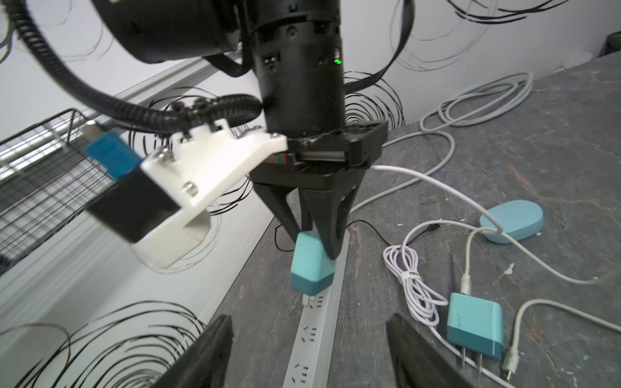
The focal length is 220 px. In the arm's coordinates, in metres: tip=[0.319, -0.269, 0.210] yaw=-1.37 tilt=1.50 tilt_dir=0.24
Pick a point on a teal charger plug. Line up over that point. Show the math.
Teal charger plug: at (475, 316)
Spot straight below the gripper: below the image
Error right in the image ≈ 0.079 m
Error up in the image ≈ 0.064 m
Image right, in the arm's axes = (cos(yaw), sin(yaw)) = (cos(-1.37), sin(-1.37)) = (0.199, -0.980)
Image up, in the arm's axes = (-sin(yaw), cos(yaw)) = (0.980, 0.199)
Move = error right · image right + error up · image up = 0.079 · (0.199, -0.980) + 0.064 · (0.980, 0.199) = (0.078, -0.065) m
Target = tip + move = (0.319, -0.269) + (0.078, -0.065) = (0.397, -0.334) m
Distance to move = √(0.078² + (-0.065)²) = 0.102 m
Lined up before moving (within 0.02 m)? 0.102 ≥ 0.02, so no
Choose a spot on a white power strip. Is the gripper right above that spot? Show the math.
White power strip: at (311, 353)
Spot straight below the gripper: below the image
Error right in the image ≈ -0.105 m
Error up in the image ≈ 0.081 m
Image right, in the arm's axes = (cos(yaw), sin(yaw)) = (cos(-1.37), sin(-1.37)) = (0.199, -0.980)
Image up, in the arm's axes = (-sin(yaw), cos(yaw)) = (0.980, 0.199)
Move = error right · image right + error up · image up = -0.105 · (0.199, -0.980) + 0.081 · (0.980, 0.199) = (0.058, 0.119) m
Target = tip + move = (0.319, -0.269) + (0.058, 0.119) = (0.377, -0.150) m
Distance to move = √(0.058² + 0.119²) = 0.132 m
Lined up (within 0.02 m)? 0.132 ≥ 0.02, so no
